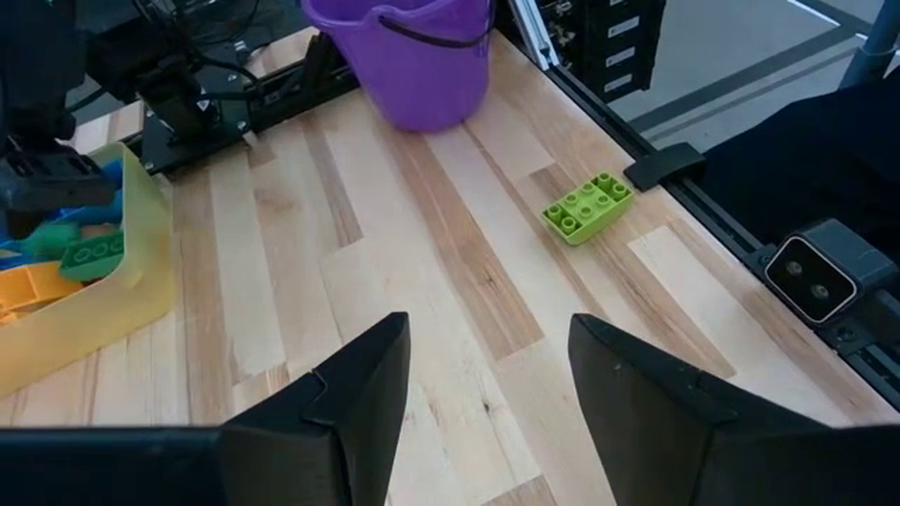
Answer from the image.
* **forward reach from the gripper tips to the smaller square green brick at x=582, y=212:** 23.1 centimetres.
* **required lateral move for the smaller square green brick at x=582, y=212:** Right.
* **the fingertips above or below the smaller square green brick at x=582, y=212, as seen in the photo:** Below.
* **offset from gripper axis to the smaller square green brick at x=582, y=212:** Right: 8.5 centimetres / down: 2.8 centimetres.
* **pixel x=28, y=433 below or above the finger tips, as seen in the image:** Below.
